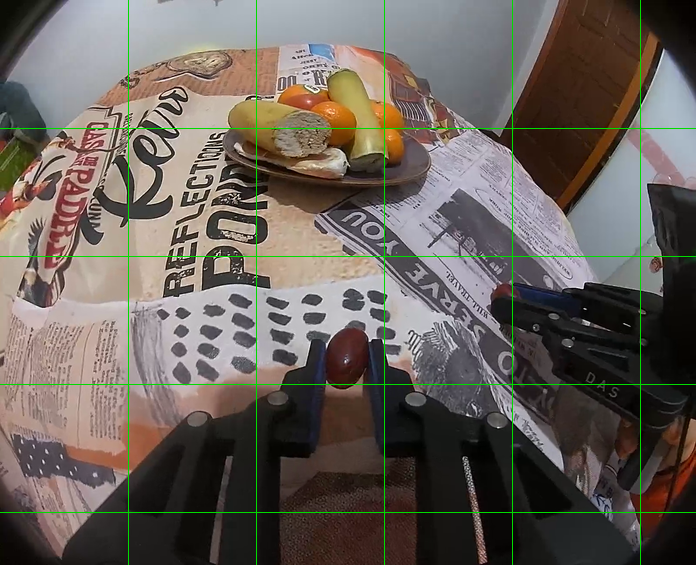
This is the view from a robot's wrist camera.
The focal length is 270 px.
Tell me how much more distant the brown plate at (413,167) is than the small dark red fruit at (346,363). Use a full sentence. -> With the small dark red fruit at (346,363) set to zero depth, the brown plate at (413,167) sits at 9.9 centimeters.
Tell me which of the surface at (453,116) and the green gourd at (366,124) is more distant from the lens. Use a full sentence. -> Between the green gourd at (366,124) and the surface at (453,116), the one that lies farther from the camera is the surface at (453,116).
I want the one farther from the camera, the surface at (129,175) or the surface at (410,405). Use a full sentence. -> Between the surface at (410,405) and the surface at (129,175), the one that lies farther from the camera is the surface at (129,175).
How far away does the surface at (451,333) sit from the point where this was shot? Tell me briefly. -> The depth at the surface at (451,333) is 14.3 centimeters.
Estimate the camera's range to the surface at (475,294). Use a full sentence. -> The camera sees the surface at (475,294) at a depth of 17.0 centimeters.
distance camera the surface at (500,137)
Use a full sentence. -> The camera is separated from the surface at (500,137) by 170.4 centimeters.
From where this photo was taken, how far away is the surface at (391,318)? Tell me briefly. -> The depth of the surface at (391,318) is 14.2 centimeters.
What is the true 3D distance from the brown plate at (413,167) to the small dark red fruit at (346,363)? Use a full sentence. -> The distance of the brown plate at (413,167) from the small dark red fruit at (346,363) is about 17.4 centimeters.
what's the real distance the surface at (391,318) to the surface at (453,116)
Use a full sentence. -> The segment joining the surface at (391,318) and the surface at (453,116) has a length of 39.6 centimeters.
